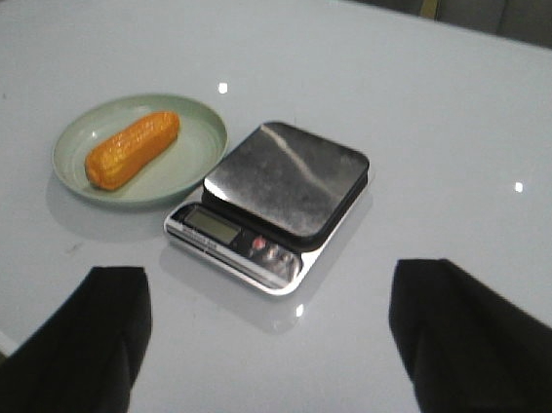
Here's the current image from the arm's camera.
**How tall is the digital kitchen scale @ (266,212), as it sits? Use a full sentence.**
As it sits, the digital kitchen scale @ (266,212) is 3.9 cm tall.

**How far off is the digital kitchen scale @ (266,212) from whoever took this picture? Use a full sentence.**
The image puts the digital kitchen scale @ (266,212) at a depth of 45.0 cm.

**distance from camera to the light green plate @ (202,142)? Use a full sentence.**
The light green plate @ (202,142) has a depth from the camera of 58.4 cm.

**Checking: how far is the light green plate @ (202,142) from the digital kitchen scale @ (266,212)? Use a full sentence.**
The direct distance between the light green plate @ (202,142) and the digital kitchen scale @ (266,212) works out to 17.0 cm.

